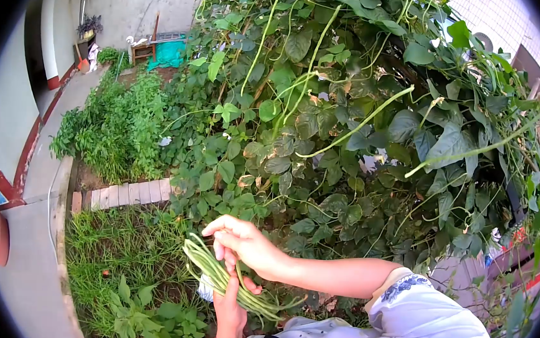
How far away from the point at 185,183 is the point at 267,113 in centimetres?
88.7

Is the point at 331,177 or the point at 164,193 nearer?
the point at 331,177

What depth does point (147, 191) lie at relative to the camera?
136.3 centimetres

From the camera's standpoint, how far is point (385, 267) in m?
0.262

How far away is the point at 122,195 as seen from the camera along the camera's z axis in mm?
1258

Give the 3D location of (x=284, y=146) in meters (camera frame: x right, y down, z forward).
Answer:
(0.048, -0.076, 0.650)

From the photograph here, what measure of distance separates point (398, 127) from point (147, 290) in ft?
2.925

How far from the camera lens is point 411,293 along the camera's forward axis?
18.6cm

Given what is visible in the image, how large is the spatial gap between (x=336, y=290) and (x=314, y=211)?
44.4 cm

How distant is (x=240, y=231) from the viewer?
29.5cm

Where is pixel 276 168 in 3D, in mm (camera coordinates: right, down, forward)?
(22, -3, 713)

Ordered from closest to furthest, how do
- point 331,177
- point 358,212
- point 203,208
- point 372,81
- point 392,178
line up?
point 372,81, point 392,178, point 358,212, point 331,177, point 203,208

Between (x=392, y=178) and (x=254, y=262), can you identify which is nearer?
(x=254, y=262)

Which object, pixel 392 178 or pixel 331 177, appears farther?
pixel 331 177

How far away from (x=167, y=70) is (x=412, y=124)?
306.9 centimetres

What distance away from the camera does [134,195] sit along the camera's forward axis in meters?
1.253

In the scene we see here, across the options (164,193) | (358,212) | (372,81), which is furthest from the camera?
(164,193)

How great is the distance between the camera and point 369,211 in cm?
58.7

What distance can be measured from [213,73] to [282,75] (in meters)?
0.226

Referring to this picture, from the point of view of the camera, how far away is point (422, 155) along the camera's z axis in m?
0.250

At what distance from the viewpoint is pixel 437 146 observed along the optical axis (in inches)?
8.38

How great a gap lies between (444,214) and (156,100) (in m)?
1.687

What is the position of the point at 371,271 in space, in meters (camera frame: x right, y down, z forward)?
(0.167, 0.169, 0.260)
